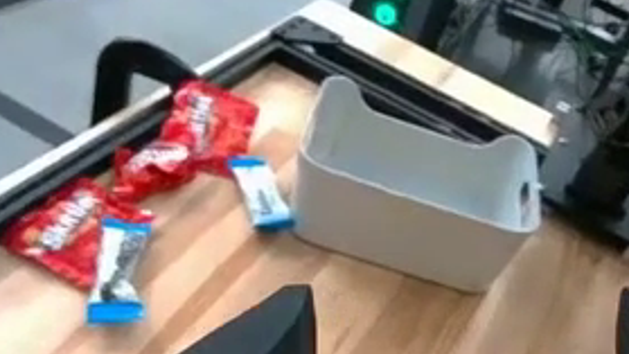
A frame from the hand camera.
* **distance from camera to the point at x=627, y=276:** 66cm
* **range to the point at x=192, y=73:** 67cm
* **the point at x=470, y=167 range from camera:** 65cm
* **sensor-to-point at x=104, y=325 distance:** 49cm
